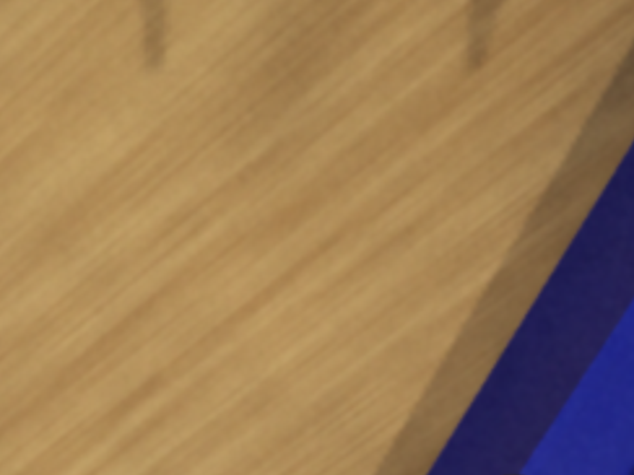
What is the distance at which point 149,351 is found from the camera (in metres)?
0.178

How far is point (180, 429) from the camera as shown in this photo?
18.4cm

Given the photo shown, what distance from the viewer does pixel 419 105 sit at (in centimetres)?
17.7

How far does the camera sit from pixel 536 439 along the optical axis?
16.0 centimetres
